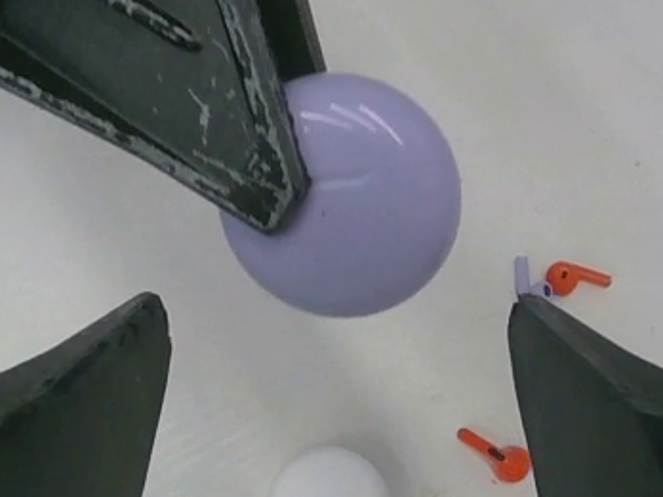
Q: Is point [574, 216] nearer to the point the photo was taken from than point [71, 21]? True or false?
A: False
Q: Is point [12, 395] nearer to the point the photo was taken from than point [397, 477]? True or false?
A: True
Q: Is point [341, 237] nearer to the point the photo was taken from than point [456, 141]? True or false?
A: True
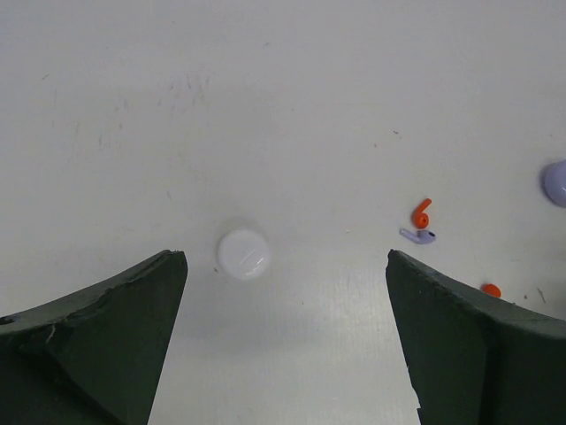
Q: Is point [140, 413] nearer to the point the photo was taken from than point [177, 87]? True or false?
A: True
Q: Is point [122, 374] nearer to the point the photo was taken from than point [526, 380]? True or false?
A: False
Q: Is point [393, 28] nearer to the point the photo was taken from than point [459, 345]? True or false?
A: False
